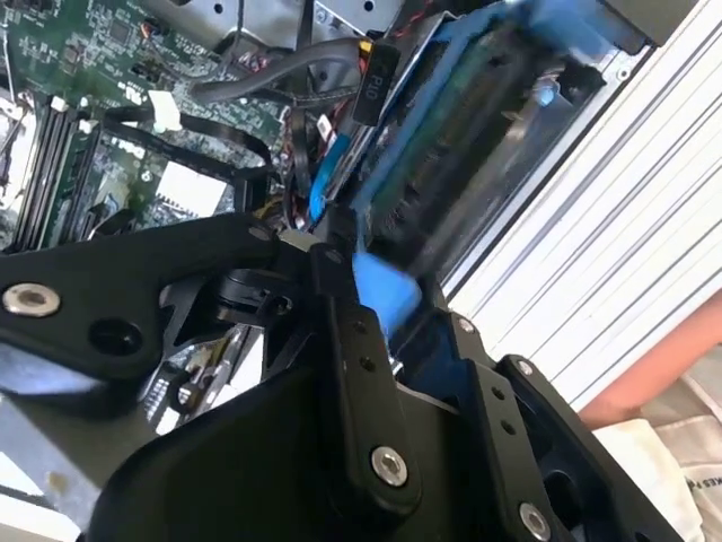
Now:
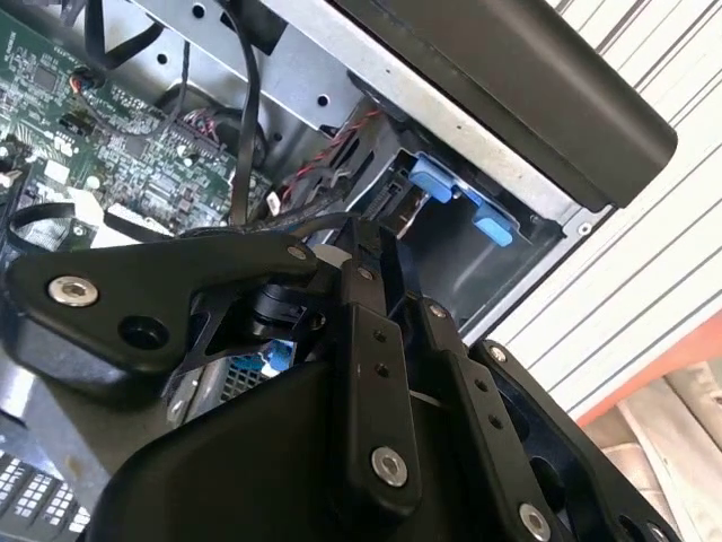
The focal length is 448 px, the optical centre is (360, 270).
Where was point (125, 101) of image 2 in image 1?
[187, 47]
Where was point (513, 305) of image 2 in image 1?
[558, 165]
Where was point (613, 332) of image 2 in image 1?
[665, 271]
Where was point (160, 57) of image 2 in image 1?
[217, 6]
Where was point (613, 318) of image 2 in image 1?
[664, 256]
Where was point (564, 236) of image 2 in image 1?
[604, 83]
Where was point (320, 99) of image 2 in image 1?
[367, 5]
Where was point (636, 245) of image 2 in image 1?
[685, 174]
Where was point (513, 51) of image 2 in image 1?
out of view
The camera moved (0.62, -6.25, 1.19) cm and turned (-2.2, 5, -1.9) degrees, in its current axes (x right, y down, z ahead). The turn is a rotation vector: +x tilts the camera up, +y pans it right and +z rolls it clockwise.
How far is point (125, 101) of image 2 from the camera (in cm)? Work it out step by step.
Same point in image 1: (187, 47)
Lens distortion: small
Without the rotation = (187, 47) rotated by (2.2, -5, 1.9) degrees = (145, 9)
Shift in y = 9 - 101 = -92 px
Pixels from centre = 9 - 270 = -261 px
Depth = (focal length · move down - pixels from centre · move ahead) / shift = (448 · (-6.25) - (-261) · 1.19) / (-92) = (-2800 - (-310.59)) / (-92) = -2489.41 / (-92) = 27.1 cm
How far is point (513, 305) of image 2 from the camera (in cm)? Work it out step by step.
Same point in image 1: (558, 165)
Lens distortion: small
Without the rotation = (558, 165) rotated by (2.2, -5, 1.9) degrees = (518, 156)
Shift in y = 156 - 305 = -149 px
Pixels from centre = 156 - 270 = -114 px
Depth = (focal length · move down - pixels from centre · move ahead) / shift = (448 · (-6.25) - (-114) · 1.19) / (-149) = (-2800 - (-135.66)) / (-149) = -2664.34 / (-149) = 17.9 cm
